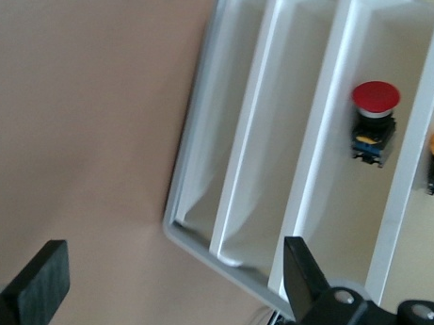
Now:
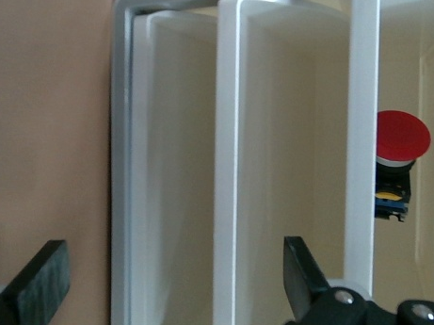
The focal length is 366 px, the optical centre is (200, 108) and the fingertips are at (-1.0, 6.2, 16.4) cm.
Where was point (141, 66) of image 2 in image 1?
[225, 25]
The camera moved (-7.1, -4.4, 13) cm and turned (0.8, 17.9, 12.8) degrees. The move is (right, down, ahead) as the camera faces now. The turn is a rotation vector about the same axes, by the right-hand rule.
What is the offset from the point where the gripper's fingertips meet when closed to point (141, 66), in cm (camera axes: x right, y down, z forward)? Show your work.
Same point in image 1: (225, 25)
Lens distortion: small
With the camera's turn undone = (225, 25) rotated by (-0.8, -17.9, -12.8) degrees = (90, 37)
Shift in x = 90 - 141 = -51 px
Pixels from centre = 90 - 200 = -110 px
Depth = (focal length × move right - pixels from centre × move ahead) / shift = (366 × (-7.1) - (-110) × 13) / (-51) = (-2598.6 - (-1430)) / (-51) = -1168.6 / (-51) = 22.9 cm
Right of the camera = (x - centre x) × depth / focal length = (141 - 200) × 22.9 / 366 = -3.7 cm
Down from the camera = (y - centre y) × depth / focal length = (66 - 108) × 22.9 / 366 = -2.6 cm
From the fingertips = (right, down, depth) - fingertips = (-3.7, -2.6, 22.9) - (-1.0, 6.2, 16.4) = (-2.7, -8.8, 6.5) cm
Between the fingers? no
